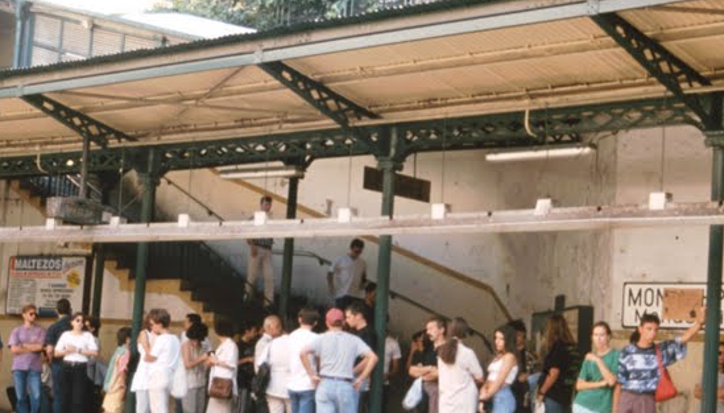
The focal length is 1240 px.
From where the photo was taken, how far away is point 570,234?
51.9 ft

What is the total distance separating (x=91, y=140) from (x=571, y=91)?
6468mm

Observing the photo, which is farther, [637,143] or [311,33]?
[637,143]

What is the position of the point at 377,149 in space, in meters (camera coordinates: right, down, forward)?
(0.17, -0.62, 13.54)

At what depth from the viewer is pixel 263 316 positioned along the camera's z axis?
18.1 metres

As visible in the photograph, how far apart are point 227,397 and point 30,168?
16.7ft

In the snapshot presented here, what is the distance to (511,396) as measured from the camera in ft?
38.5

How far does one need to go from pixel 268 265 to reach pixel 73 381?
13.1 feet

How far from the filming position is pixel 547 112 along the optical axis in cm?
1232

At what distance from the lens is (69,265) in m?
19.4

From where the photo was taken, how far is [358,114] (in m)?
13.4

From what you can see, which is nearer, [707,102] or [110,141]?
[707,102]

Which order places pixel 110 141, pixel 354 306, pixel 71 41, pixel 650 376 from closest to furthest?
pixel 650 376
pixel 354 306
pixel 110 141
pixel 71 41

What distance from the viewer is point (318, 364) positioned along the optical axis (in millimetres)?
12231

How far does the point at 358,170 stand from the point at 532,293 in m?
3.58

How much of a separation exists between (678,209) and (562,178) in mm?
6722

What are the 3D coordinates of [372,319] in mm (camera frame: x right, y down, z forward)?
(131, 1421, 15555)

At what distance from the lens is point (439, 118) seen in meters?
13.0

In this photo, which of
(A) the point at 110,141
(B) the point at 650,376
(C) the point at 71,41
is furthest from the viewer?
(C) the point at 71,41

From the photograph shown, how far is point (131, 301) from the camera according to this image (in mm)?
19166

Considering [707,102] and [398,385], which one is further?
[398,385]

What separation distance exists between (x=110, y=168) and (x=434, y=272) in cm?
510

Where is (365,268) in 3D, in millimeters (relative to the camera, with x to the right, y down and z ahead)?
(51, 838, 16783)
